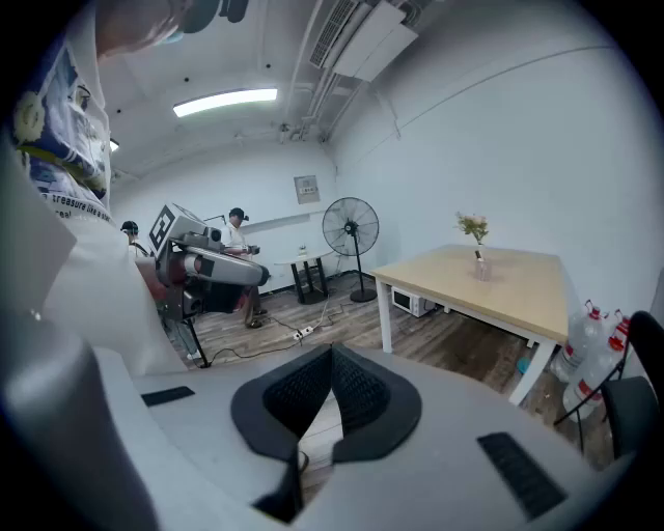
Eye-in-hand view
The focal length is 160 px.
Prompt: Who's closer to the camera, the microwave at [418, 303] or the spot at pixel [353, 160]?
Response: the microwave at [418, 303]

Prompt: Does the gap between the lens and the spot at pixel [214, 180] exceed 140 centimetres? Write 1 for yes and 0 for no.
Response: 1

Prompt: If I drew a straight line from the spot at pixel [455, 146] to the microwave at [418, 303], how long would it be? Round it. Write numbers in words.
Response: one hundred fifty-seven centimetres

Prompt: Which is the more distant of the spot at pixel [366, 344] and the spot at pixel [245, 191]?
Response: the spot at pixel [245, 191]

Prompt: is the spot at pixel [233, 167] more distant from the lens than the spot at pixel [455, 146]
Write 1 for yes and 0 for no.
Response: 1

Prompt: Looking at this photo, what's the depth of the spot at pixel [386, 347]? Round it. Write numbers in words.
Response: one hundred twenty-one centimetres

